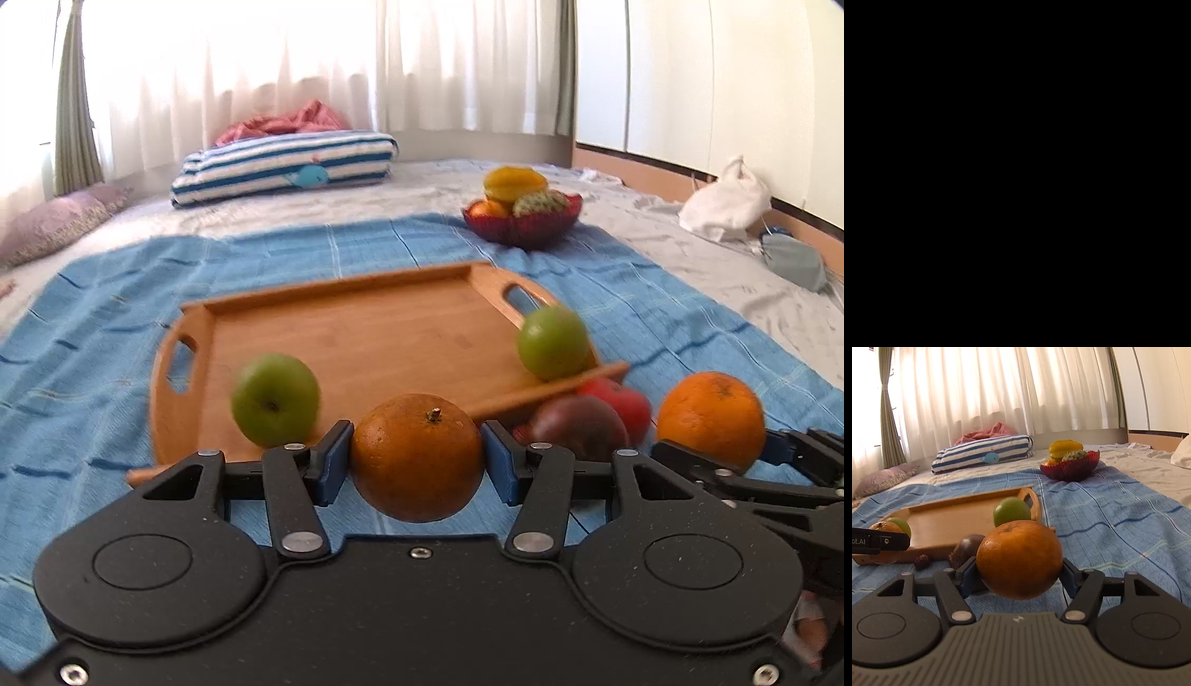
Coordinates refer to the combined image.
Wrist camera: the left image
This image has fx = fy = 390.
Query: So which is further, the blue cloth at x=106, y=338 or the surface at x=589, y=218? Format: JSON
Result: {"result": "surface at x=589, y=218"}
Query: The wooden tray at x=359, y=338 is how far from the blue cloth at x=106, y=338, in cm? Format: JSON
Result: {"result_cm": 30}
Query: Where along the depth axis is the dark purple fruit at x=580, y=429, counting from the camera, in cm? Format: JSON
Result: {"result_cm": 20}
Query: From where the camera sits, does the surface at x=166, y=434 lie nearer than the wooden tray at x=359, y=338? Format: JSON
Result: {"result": true}
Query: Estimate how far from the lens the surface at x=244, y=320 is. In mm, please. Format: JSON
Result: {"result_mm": 385}
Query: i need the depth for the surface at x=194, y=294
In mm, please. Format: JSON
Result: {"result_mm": 440}
